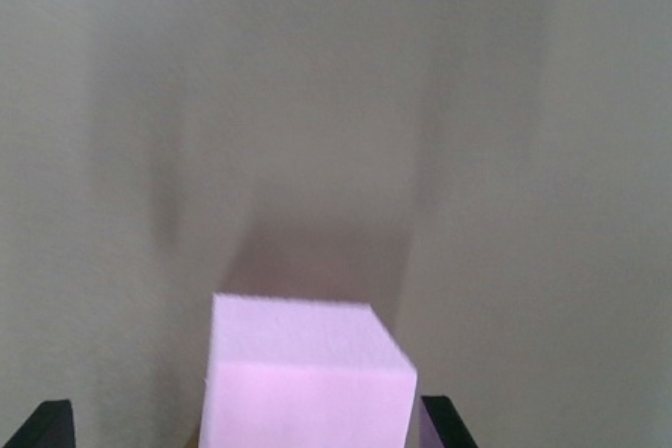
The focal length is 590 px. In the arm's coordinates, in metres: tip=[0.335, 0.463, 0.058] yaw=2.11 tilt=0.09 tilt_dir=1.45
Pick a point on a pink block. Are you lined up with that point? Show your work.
Pink block: pixel (309, 392)
Going straight down, the gripper lands at: (246, 407)
Error right in the picture ≈ 0.017 m
Error up in the picture ≈ 0.005 m
Picture right, in the arm's axes = (cos(yaw), sin(yaw)) = (cos(2.11), sin(2.11)) = (-0.513, 0.858)
Picture up, in the arm's axes = (-sin(yaw), cos(yaw)) = (-0.858, -0.513)
Move = error right · picture right + error up · picture up = 0.017 · (-0.513, 0.858) + 0.005 · (-0.858, -0.513) = (-0.013, 0.012) m
New position = tip + move = (0.335, 0.463) + (-0.013, 0.012) = (0.322, 0.475) m
Distance to move = √((-0.013)² + 0.012²) = 0.018 m
Lined up (within 0.02 m)? 0.018 < 0.02, so yes
